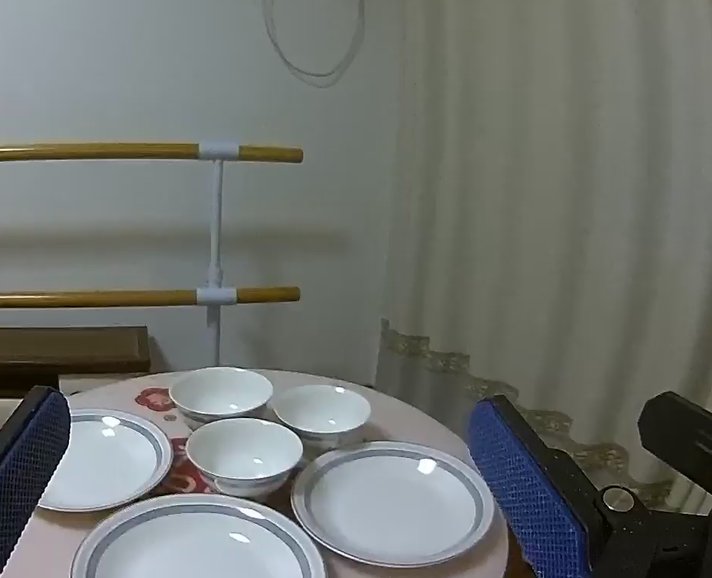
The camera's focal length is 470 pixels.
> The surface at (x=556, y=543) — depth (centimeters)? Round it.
8
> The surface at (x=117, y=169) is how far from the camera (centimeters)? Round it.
155
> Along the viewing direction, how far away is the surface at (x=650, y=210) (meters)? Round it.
0.89
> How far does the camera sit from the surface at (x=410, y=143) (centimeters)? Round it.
172
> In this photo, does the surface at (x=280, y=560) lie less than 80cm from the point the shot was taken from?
yes
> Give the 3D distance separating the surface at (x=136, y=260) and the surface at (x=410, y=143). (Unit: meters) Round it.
1.12
